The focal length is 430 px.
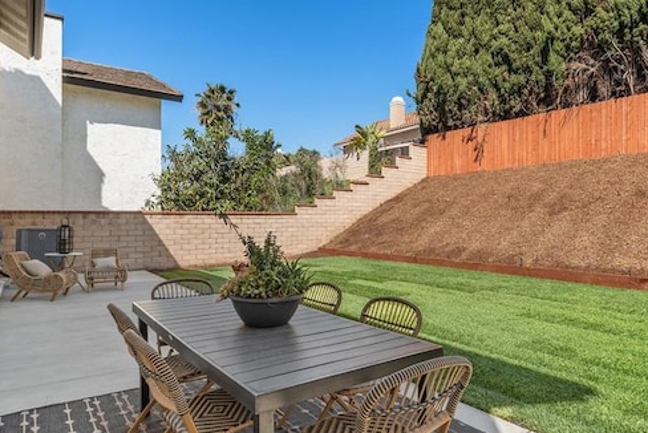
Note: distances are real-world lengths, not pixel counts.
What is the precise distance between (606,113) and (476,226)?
466cm

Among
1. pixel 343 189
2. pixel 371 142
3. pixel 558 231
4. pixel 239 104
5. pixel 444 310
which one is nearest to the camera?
pixel 444 310

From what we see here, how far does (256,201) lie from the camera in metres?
15.1

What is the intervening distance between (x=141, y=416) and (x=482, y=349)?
9.81 ft

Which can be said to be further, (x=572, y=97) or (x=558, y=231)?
(x=572, y=97)

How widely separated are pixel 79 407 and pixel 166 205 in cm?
1277

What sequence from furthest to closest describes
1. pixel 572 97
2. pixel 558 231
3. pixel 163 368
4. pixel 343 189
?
pixel 343 189 → pixel 572 97 → pixel 558 231 → pixel 163 368

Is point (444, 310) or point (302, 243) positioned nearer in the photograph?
point (444, 310)

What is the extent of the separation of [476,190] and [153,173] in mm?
11326

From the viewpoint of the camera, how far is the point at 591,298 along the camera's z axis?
6.13 meters

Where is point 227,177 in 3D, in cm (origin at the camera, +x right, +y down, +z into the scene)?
(-334, -138, 1529)

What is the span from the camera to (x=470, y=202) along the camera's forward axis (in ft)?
40.0

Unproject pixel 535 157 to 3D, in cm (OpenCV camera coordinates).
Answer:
(636, -177, 1260)

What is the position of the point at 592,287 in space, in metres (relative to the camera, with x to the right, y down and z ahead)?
(4.46, 1.18, 6.94)

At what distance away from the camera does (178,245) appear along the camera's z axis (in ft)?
39.6

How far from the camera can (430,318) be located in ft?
17.4

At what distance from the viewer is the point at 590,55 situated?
41.0 ft

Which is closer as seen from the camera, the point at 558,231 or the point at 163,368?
the point at 163,368

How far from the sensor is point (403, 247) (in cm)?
1153

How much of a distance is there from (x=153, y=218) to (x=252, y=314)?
10127mm

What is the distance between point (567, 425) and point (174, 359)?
2.70 metres

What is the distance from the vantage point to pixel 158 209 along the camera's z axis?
51.6 ft

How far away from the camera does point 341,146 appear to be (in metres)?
31.1
